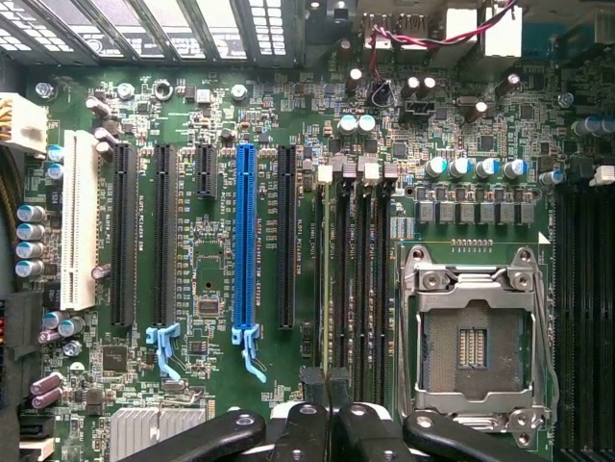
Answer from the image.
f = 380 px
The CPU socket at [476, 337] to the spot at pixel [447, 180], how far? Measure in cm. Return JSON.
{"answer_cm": 8.2}
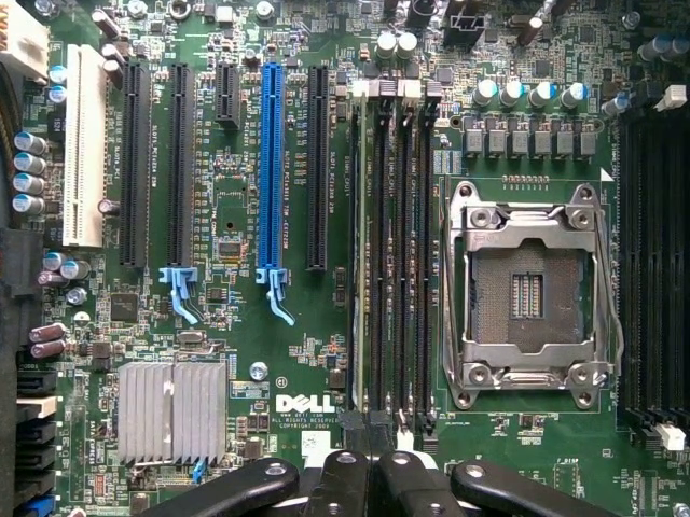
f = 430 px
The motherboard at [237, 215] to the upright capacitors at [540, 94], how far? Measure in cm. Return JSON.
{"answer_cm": 14.7}
